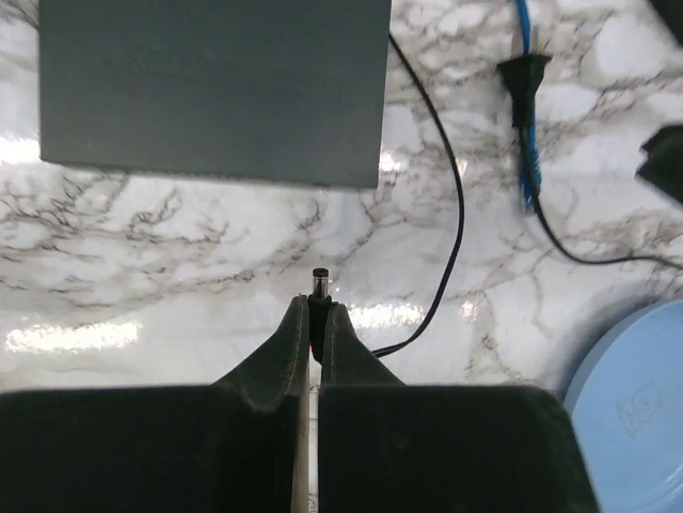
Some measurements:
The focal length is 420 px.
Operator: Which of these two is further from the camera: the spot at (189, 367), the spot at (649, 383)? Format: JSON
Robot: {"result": "spot at (649, 383)"}
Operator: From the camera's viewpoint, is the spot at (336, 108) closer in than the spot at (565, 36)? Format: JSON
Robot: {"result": true}
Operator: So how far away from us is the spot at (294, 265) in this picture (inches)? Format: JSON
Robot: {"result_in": 9.6}
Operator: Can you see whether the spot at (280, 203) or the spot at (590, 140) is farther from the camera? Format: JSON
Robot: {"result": "spot at (590, 140)"}
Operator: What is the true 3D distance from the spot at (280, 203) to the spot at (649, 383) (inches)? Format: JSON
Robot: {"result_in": 12.9}
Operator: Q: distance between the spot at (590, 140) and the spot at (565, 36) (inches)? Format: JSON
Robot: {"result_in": 2.8}
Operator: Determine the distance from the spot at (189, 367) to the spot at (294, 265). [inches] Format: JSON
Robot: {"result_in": 3.2}
